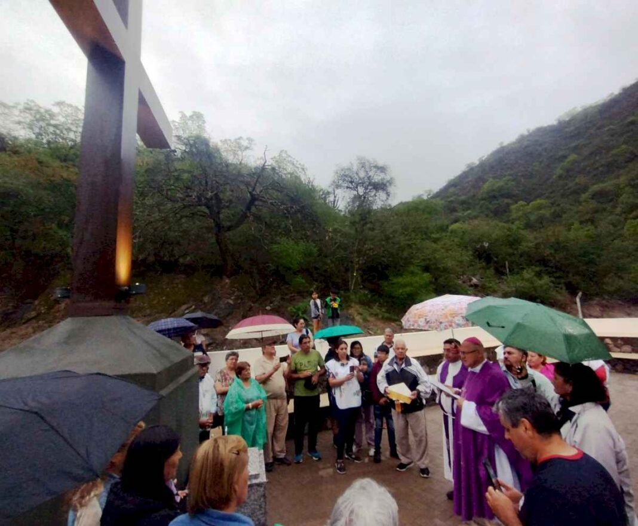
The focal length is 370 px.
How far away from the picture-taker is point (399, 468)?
4.74 m

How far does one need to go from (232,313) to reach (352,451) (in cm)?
1135

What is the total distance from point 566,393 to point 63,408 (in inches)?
118

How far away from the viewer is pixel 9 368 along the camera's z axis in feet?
9.41

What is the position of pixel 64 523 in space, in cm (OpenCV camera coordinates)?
(-158, 163, 228)

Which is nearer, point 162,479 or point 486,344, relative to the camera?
point 162,479

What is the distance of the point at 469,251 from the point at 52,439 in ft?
94.1

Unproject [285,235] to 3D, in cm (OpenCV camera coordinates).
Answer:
(-166, -135, 1795)

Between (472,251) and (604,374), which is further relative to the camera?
(472,251)

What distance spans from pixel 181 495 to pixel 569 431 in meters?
2.61

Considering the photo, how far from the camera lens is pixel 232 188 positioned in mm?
15914

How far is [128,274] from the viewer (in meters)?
4.07

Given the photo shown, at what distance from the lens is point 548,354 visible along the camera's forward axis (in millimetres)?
2734

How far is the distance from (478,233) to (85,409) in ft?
102

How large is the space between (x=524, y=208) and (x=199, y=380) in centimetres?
4652

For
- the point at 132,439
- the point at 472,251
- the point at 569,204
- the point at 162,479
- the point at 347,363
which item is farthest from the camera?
the point at 569,204

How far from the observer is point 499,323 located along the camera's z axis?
126 inches

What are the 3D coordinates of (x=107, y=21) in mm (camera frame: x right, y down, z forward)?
(-2128, -2438, 3688)

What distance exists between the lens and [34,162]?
1541 centimetres

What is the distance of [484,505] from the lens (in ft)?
11.2

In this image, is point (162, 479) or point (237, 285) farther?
point (237, 285)

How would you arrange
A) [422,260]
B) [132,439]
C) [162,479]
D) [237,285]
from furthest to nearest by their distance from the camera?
[422,260], [237,285], [132,439], [162,479]

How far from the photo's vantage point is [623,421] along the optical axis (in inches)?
256
